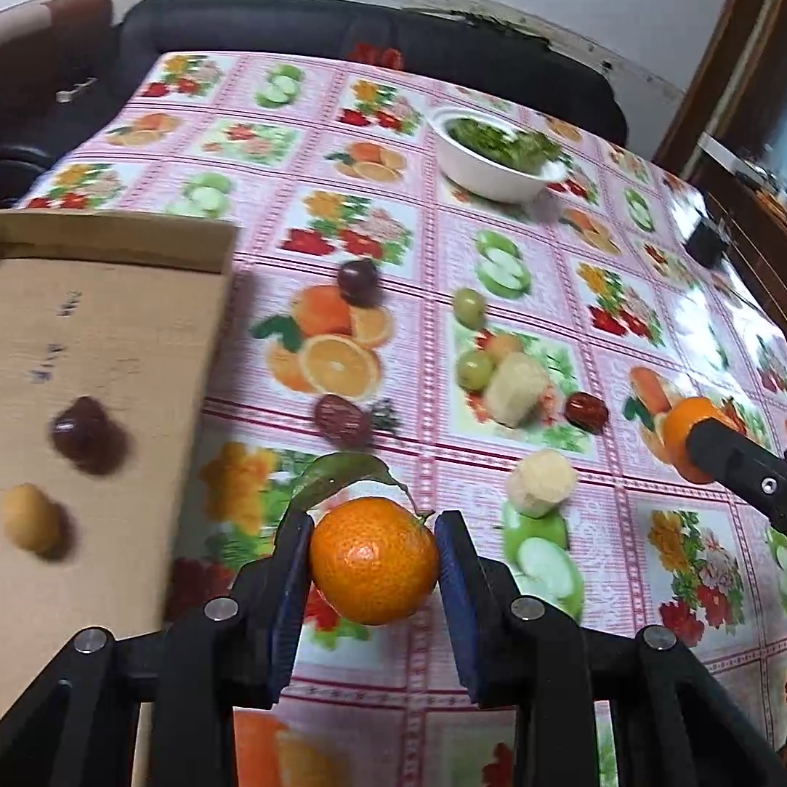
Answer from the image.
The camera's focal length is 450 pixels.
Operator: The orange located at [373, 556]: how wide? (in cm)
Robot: 3.0 centimetres
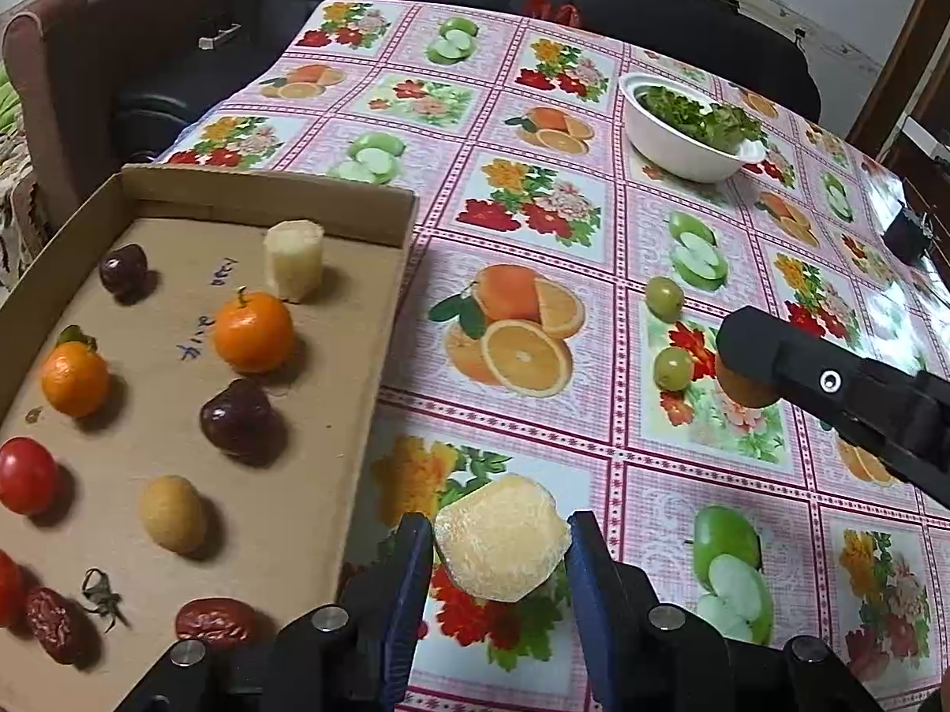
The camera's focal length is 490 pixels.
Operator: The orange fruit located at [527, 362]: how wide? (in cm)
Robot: 4.8 centimetres
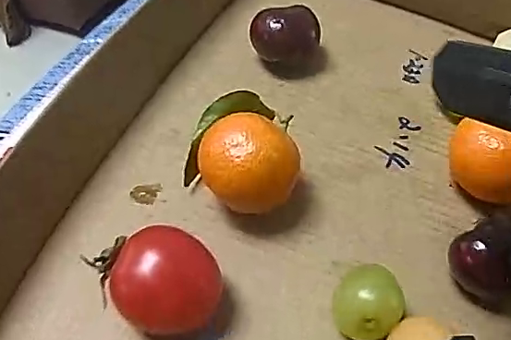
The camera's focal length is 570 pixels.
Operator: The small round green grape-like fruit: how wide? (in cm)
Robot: 2.1 centimetres
